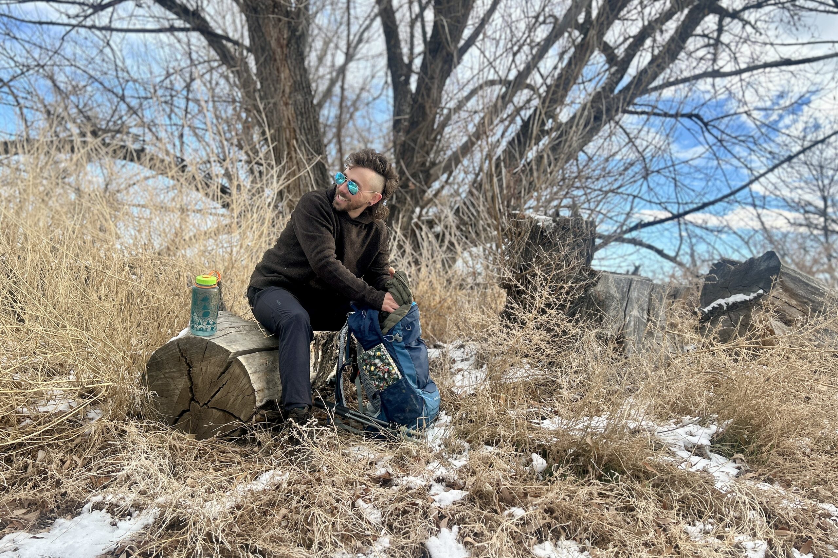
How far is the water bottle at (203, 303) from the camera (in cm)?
320.9
